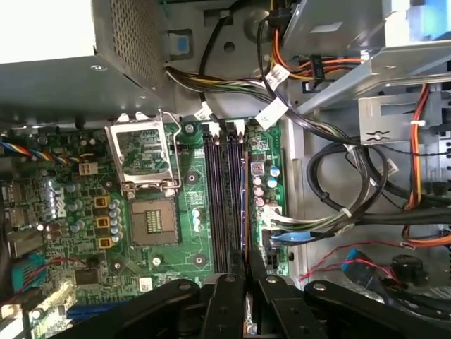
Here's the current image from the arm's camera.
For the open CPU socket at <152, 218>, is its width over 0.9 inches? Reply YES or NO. YES
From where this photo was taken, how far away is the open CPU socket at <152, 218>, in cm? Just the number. 25.0
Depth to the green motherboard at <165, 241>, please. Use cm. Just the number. 25.1
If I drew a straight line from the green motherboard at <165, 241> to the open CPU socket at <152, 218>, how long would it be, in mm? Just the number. 24
